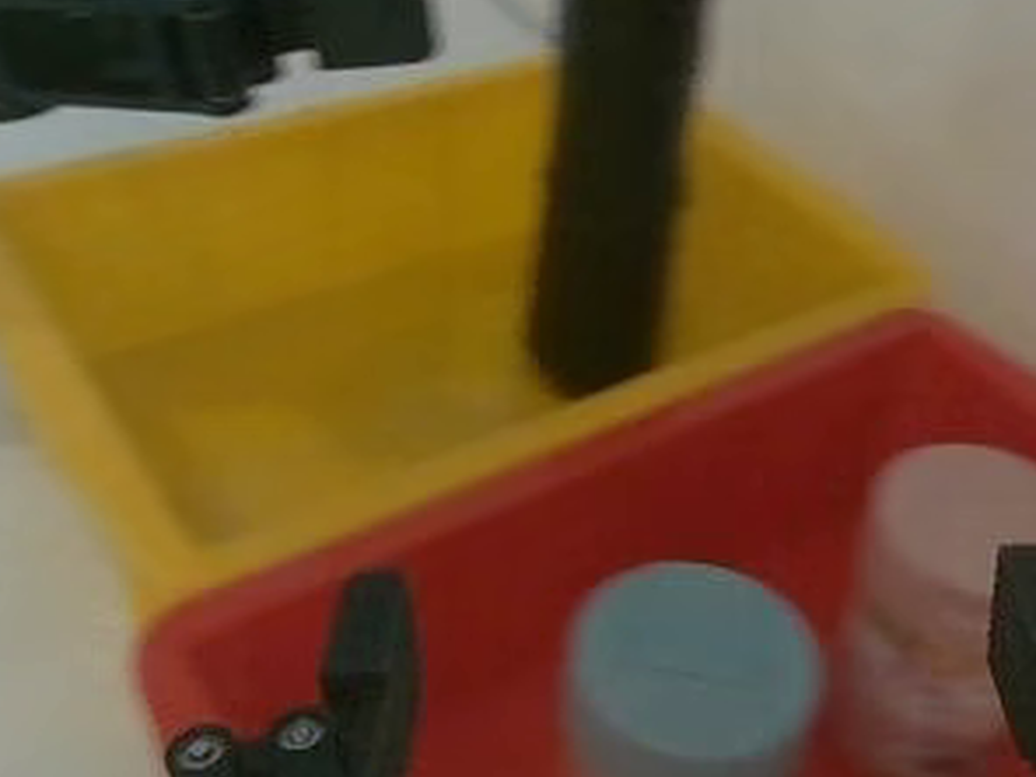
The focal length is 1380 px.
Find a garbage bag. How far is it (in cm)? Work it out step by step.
Location: (621, 134)
Endpoints: (556, 130), (688, 143)
Span in pixels = sqrt((688 - 556)**2 + (143 - 130)**2) = 133 px
True span ~ 3.7 cm
Depth = focal length * true span / span in pixels = 1380 * 3.7 / 133 = 38.4 cm
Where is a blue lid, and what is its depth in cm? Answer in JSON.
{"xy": [687, 687], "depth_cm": 26.9}
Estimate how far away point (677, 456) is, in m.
0.36
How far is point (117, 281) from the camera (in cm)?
43.4
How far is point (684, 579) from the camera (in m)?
0.29
